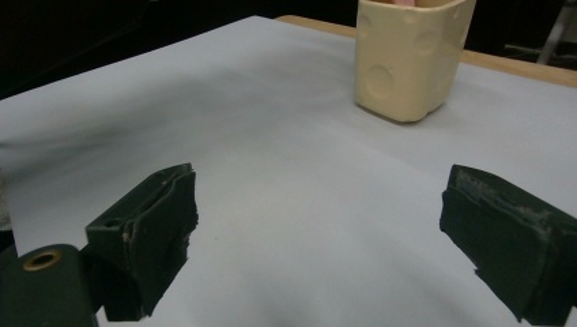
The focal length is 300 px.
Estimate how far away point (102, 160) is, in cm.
30.3
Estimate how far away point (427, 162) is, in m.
0.255
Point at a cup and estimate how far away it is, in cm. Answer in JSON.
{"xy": [411, 37], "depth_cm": 24.0}
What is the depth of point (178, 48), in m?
0.544
